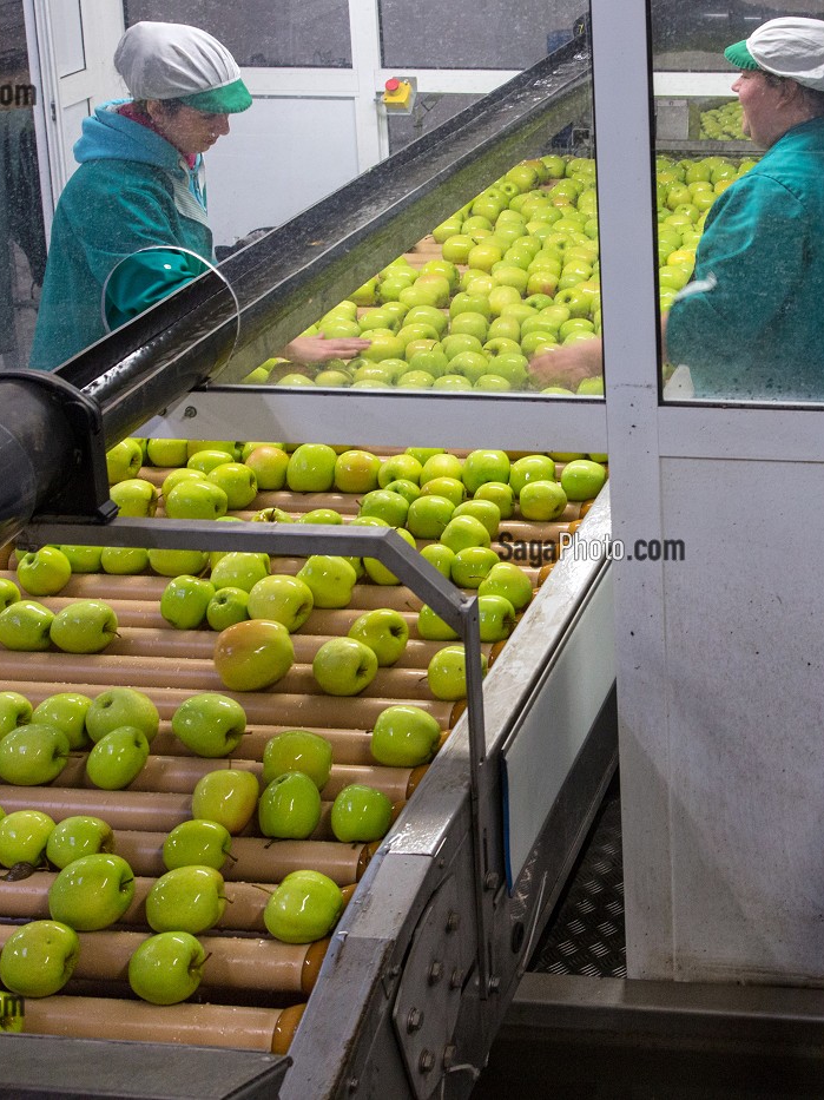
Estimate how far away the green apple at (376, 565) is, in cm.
274.0
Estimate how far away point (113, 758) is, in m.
2.248
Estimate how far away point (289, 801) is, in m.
2.166
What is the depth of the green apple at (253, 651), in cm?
242.2
